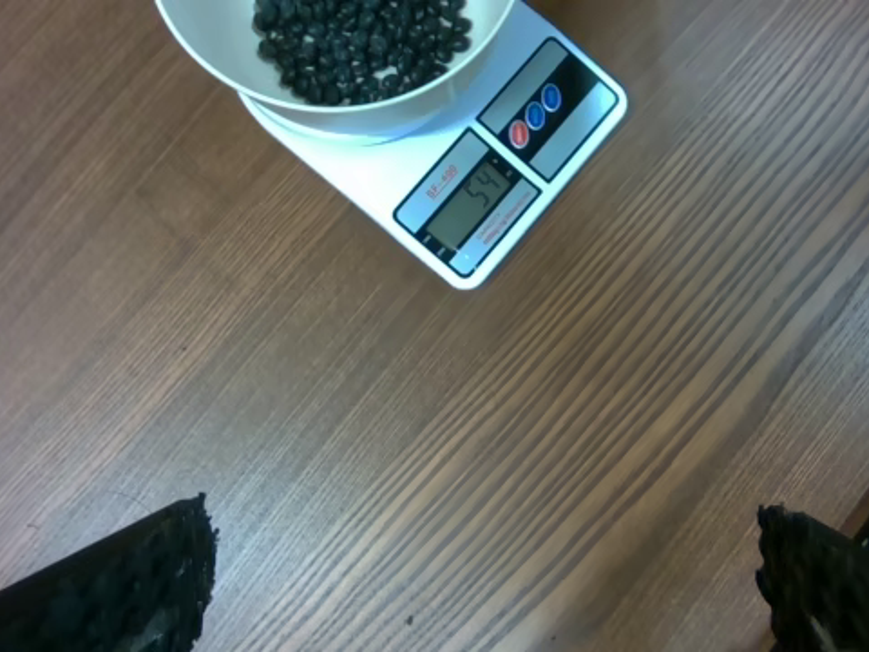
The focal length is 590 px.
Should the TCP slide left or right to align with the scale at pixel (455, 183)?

left

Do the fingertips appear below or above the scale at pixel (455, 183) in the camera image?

below

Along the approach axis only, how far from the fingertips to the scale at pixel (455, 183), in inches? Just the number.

10.1

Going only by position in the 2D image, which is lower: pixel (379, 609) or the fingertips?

pixel (379, 609)

